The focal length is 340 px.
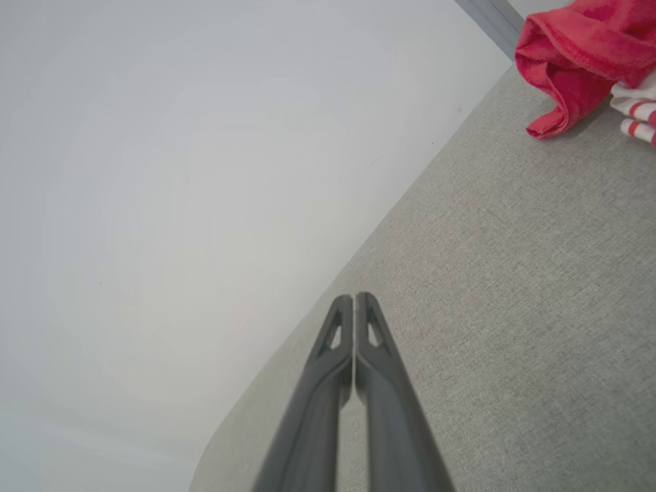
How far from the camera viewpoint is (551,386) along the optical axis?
0.147 metres

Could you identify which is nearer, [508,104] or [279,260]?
[508,104]

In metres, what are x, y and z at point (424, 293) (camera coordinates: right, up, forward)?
(0.079, -0.039, 0.273)

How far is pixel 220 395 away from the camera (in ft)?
2.735

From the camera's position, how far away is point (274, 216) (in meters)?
0.653

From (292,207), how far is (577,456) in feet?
1.877

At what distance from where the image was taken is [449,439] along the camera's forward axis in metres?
0.178

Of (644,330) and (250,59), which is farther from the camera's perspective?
(250,59)

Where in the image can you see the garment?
(655, 65)

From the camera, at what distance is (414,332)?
0.843ft

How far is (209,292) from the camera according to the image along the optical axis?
0.713m

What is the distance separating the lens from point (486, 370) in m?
0.180

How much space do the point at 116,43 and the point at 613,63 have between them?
2.024 ft

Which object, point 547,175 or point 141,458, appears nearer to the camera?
point 547,175

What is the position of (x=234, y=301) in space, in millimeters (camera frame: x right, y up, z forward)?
(-198, -117, 724)

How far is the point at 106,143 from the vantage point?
0.588 m

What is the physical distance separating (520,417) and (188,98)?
2.004ft

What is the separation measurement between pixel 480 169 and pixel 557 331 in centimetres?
18.0
